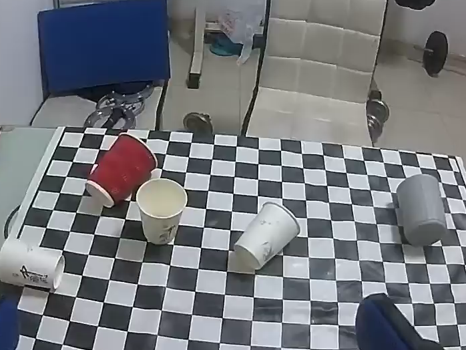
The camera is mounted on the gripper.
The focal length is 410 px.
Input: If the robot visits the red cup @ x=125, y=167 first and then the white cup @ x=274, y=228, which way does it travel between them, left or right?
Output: right
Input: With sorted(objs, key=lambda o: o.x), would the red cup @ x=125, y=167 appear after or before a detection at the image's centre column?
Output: before
